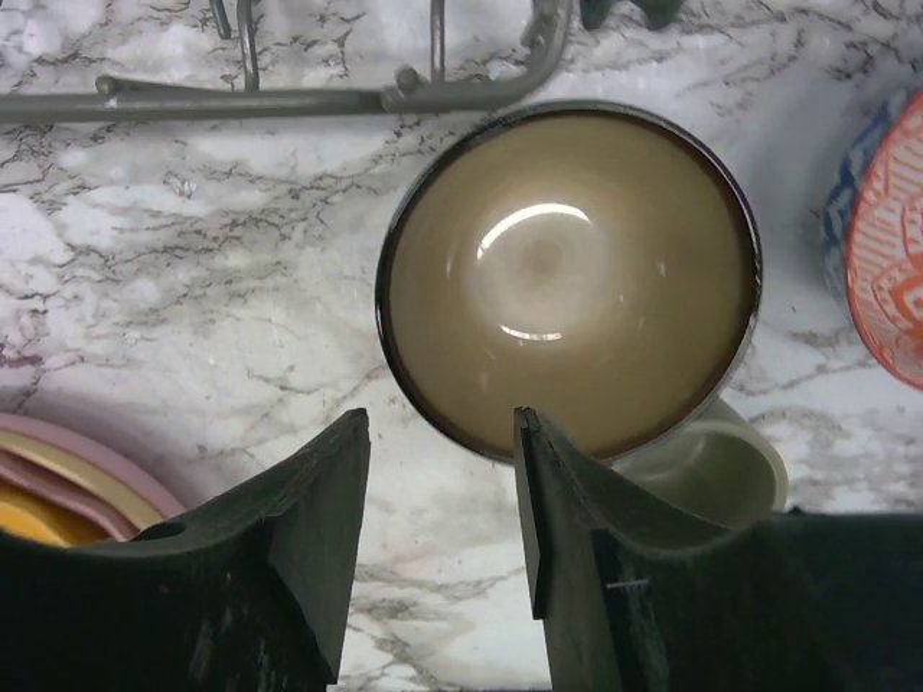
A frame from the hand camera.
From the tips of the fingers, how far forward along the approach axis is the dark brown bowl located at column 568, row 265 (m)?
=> 0.079 m from the fingertips.
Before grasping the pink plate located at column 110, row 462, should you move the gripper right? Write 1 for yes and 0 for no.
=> 0
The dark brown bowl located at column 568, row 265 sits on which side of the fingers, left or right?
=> Right, judging by the image.
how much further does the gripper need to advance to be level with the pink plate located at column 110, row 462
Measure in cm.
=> Close to 3.1 cm.
